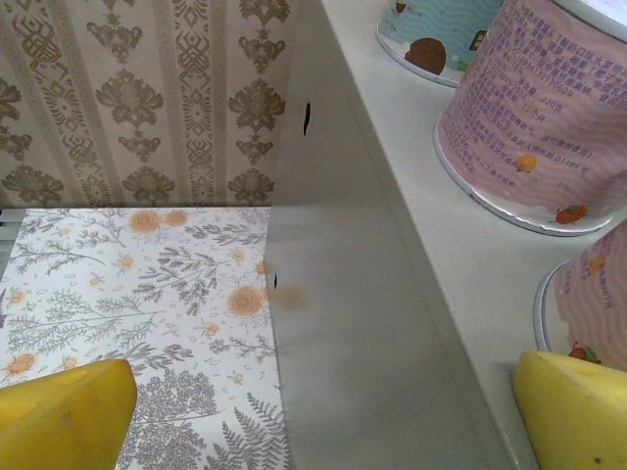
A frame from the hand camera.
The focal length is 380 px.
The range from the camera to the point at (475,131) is 5.0 inches.
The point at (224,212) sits 21.8 inches from the camera.
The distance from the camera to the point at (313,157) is 9.6 inches.
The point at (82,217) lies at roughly 19.8 inches from the camera.
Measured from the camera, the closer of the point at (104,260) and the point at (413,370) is the point at (413,370).
